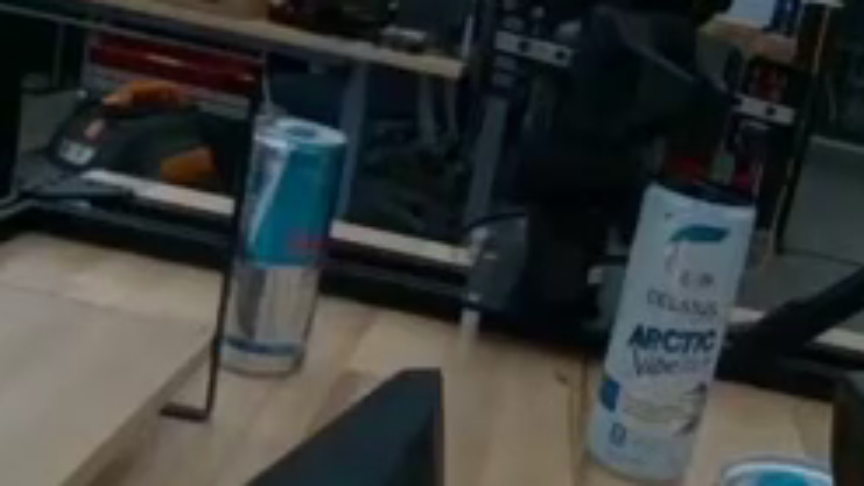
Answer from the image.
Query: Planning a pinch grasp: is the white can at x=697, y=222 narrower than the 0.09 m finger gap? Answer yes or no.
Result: Yes
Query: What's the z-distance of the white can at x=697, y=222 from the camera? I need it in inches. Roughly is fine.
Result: Roughly 22 in
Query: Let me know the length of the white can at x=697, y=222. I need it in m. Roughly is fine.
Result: Roughly 0.16 m
